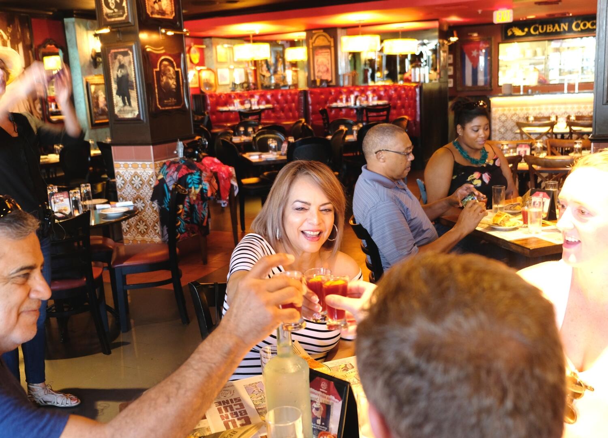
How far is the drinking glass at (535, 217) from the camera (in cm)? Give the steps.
Edge pixels: (536, 196), (534, 233)
Real size ≈ 21.6 cm
Size in the image = √((536 − 534)² + (233 − 196)²) = 37 px
Focal length ≈ 580 px
Depth = focal length × real size / size in the image = 580 × 21.6 / 37 = 338.6 cm
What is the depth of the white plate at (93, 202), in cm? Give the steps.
Edge pixels: (82, 203), (107, 200)
Real size ≈ 20.9 cm
Size in the image = √((107 − 82)² + (203 − 200)²) = 25 px
Depth = focal length × real size / size in the image = 580 × 20.9 / 25 = 484.9 cm
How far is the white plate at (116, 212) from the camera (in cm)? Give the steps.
Edge pixels: (99, 214), (129, 208)
Real size ≈ 23.4 cm
Size in the image = √((129 − 99)² + (214 − 208)²) = 31 px
Depth = focal length × real size / size in the image = 580 × 23.4 / 31 = 437.8 cm
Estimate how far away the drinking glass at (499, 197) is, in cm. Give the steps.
Edge pixels: (496, 185), (496, 212)
Real size ≈ 17.2 cm
Size in the image = 212 − 185 = 27 px
Depth = focal length × real size / size in the image = 580 × 17.2 / 27 = 369.5 cm
